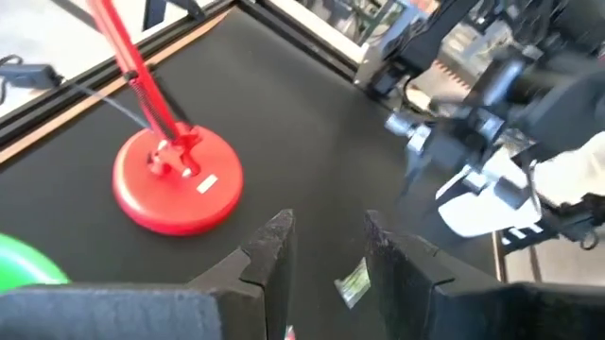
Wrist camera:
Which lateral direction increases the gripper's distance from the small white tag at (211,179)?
right
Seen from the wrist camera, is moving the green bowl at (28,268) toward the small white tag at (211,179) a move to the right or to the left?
right
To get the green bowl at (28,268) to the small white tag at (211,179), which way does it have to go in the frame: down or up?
up
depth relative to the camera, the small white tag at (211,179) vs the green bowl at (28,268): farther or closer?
farther
